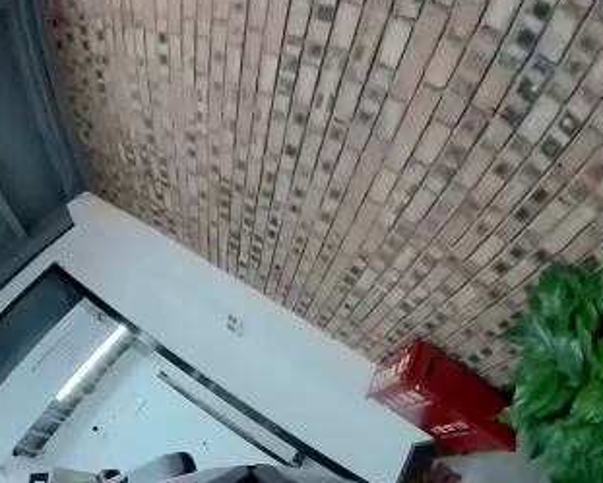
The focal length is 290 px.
Locate a red box with one point. x=454, y=400
